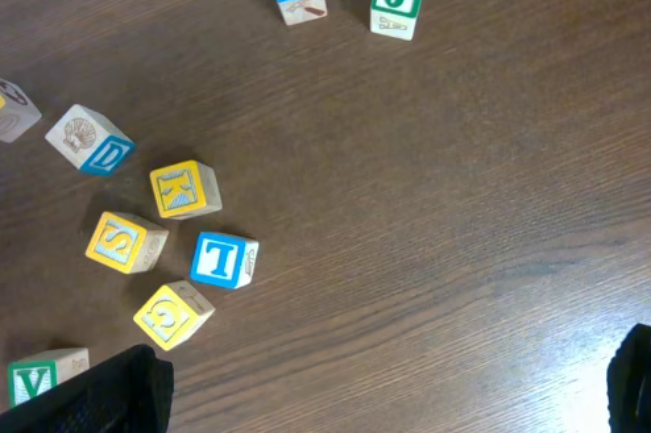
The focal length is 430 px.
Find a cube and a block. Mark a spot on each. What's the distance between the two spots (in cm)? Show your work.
Cube: at (127, 241), depth ≈ 26.4 cm
Block: at (95, 145), depth ≈ 26.6 cm
Difference across the image ≈ 6.4 cm
Depth difference = 26.6 − 26.4 = 0.2 cm
Straight-line distance = √(difference across the image² + depth difference²) = √(6.4² + 0.2²) = 6.4 cm
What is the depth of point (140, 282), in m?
0.293
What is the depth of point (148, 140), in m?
0.298
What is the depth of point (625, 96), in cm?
29.8
